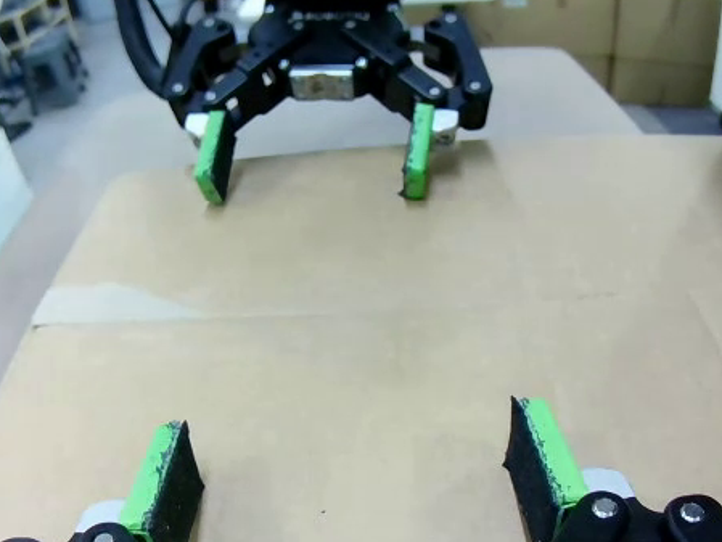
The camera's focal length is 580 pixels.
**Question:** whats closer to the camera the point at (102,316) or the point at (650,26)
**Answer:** the point at (102,316)

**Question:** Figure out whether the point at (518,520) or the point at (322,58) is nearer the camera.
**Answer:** the point at (518,520)

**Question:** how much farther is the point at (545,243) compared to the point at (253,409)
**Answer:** approximately 5.1 cm

